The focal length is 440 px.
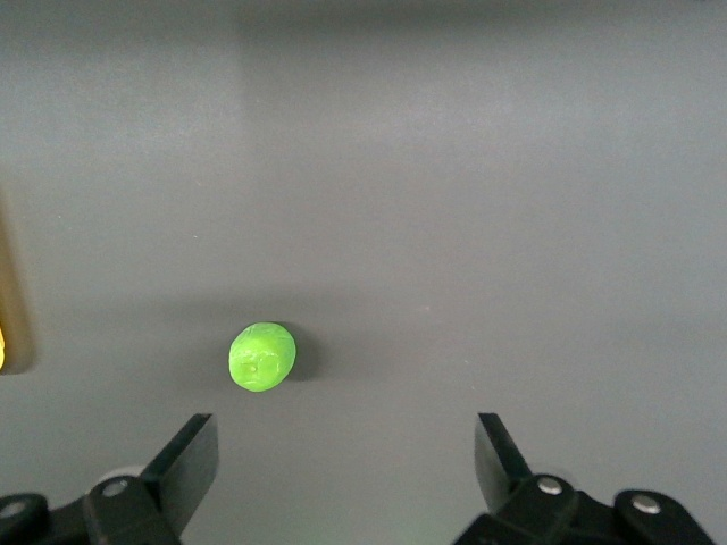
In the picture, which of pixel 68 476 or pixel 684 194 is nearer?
pixel 684 194

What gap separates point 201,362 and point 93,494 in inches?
18.98

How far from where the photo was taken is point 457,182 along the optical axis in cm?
50.6

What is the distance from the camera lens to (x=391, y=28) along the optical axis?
47.1cm

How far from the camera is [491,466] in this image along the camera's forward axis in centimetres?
12.6

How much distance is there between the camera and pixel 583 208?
51.0cm

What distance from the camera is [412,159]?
50.1cm

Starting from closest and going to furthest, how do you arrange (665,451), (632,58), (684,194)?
(632,58), (684,194), (665,451)

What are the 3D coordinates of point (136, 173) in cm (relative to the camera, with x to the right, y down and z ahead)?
(-26.8, -11.8, 50.9)

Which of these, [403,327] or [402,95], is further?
[403,327]

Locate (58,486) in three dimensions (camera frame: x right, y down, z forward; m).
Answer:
(-0.429, 0.296, 0.607)

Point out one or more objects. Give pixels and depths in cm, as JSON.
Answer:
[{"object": "apple", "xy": [264, 359], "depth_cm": 48.7}]

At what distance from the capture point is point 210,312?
547 mm

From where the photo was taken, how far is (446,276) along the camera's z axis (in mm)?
531

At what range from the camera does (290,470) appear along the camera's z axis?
596 mm

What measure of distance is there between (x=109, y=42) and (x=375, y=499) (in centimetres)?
65.0

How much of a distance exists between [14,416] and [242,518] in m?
0.34

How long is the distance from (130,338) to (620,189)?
62.4cm
